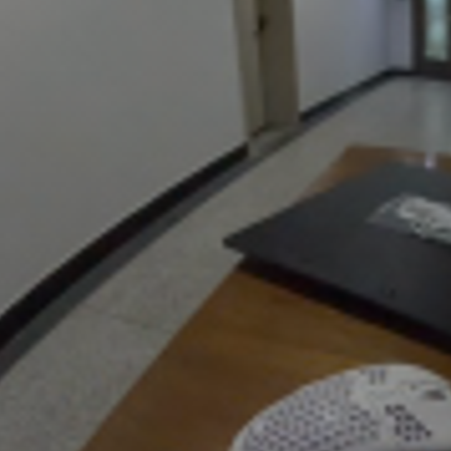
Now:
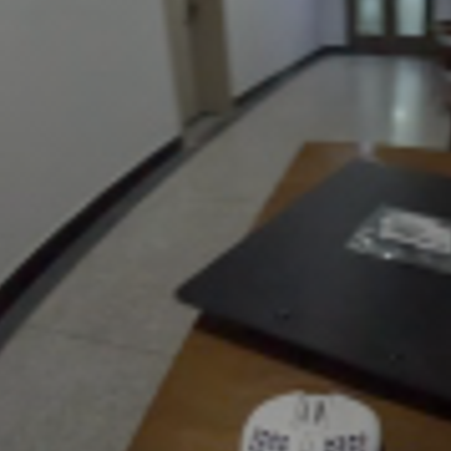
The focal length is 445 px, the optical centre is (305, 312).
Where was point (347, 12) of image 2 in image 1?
[414, 36]
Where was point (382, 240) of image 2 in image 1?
[398, 218]
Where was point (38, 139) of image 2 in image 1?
[107, 133]
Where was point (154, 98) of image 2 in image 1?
[222, 106]
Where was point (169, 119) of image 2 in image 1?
[236, 127]
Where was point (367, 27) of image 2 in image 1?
[434, 52]
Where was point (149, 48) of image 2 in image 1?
[219, 56]
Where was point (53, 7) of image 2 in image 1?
[127, 9]
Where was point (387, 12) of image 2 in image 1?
out of view
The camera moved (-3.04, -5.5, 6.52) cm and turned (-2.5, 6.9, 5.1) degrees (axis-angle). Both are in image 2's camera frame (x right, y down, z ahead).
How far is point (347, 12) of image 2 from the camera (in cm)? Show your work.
Match in image 1: (414, 36)
Lens distortion: too large to triangulate
Depth by eye ≈ 570.9 cm
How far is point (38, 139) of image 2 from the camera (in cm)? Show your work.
Match in image 1: (107, 133)
Lens distortion: too large to triangulate
Depth by eye ≈ 154.5 cm
